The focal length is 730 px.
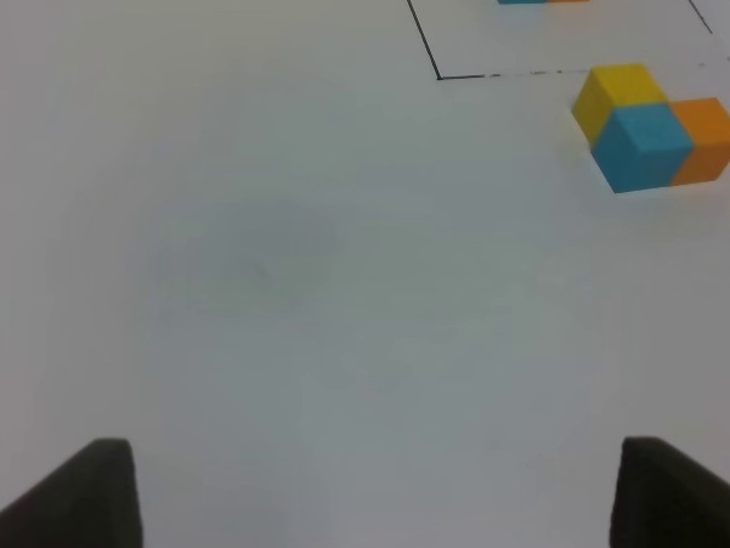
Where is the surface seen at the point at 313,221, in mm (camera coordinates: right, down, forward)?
(-30, -31, 439)

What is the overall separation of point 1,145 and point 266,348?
0.692ft

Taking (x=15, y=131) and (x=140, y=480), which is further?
(x=15, y=131)

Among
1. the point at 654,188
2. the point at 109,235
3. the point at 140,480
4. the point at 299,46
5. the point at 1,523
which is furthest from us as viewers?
the point at 299,46

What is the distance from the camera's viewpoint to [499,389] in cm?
38.6

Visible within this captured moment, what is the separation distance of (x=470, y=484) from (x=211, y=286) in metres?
0.172

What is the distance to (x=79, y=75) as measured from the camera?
489 millimetres

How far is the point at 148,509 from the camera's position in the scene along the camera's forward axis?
0.329 m

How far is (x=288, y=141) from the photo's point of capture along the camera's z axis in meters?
0.476

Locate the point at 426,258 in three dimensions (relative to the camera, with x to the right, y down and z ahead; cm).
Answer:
(3.6, -0.9, 43.3)

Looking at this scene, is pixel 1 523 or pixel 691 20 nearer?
pixel 1 523

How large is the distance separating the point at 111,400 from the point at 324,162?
199mm

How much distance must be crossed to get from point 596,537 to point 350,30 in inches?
15.16

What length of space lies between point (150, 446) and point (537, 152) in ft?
1.017

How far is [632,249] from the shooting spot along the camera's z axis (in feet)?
1.493

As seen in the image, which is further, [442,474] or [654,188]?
[654,188]

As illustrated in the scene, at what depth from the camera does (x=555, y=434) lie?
375mm

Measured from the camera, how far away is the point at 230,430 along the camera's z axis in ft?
1.166

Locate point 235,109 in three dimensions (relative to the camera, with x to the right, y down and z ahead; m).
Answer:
(-0.086, -0.108, 0.488)

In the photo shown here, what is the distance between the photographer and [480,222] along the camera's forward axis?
0.454m

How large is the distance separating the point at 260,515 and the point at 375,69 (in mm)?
326

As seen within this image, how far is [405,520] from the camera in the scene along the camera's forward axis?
0.339 metres

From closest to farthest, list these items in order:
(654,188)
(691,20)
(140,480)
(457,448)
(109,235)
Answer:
1. (140,480)
2. (457,448)
3. (109,235)
4. (654,188)
5. (691,20)
